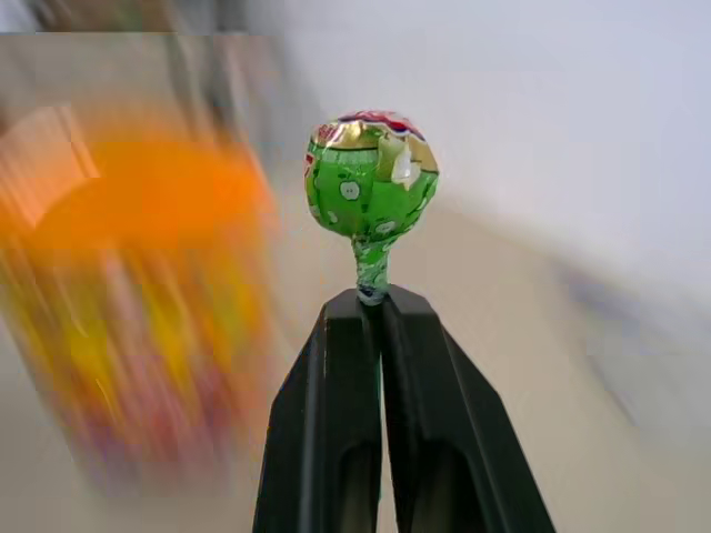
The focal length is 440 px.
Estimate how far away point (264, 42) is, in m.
0.82
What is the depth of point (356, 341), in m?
0.07
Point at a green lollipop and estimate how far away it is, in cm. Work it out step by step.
Location: (371, 187)
Endpoints: (324, 228), (435, 163)
Apparent span = √((435 − 324)² + (228 − 163)²) = 129 px
Real span ≈ 2.4 cm
Depth = focal length × real span / apparent span = 440 × 2.4 / 129 = 8.2 cm
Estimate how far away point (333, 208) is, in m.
0.08
